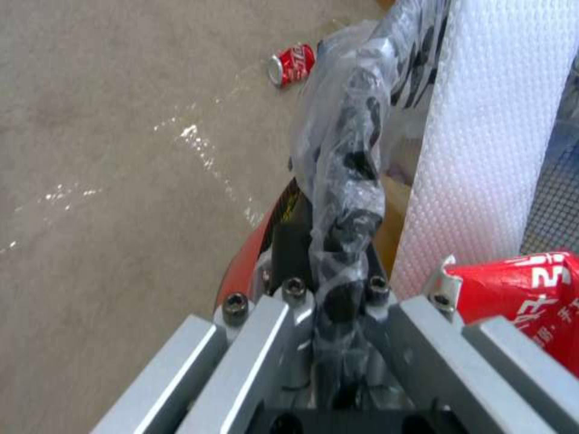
Looking at the spot at (x=535, y=159) and the spot at (x=253, y=196), what sits nearer the lens is the spot at (x=535, y=159).
Relative to the camera, the spot at (x=29, y=173) sits at a depth of 45 centimetres.
The spot at (x=52, y=122) is at a depth of 49 centimetres.
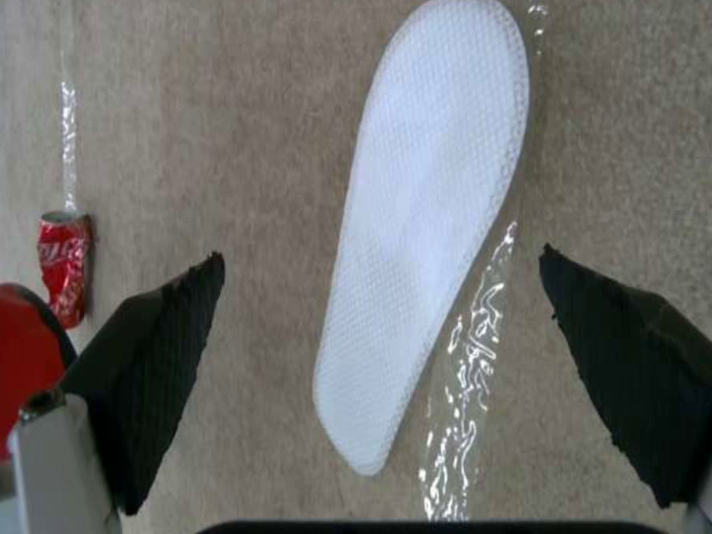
Looking at the spot at (x=86, y=295) and the spot at (x=215, y=89), what sits nearer the lens is the spot at (x=215, y=89).
Relative to the camera, the spot at (x=389, y=97) sits at a depth of 26 centimetres.
The spot at (x=276, y=317) is at a depth of 36 centimetres.
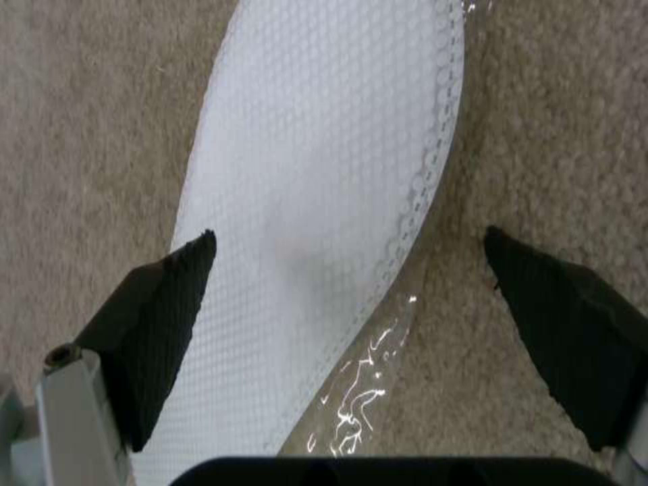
Looking at the spot at (x=356, y=167) and the spot at (x=143, y=184), what sits nearer the lens is the spot at (x=356, y=167).
Relative to the camera, the spot at (x=150, y=210) sits at a depth of 20 centimetres.
The spot at (x=389, y=433) is at a depth of 13 centimetres.
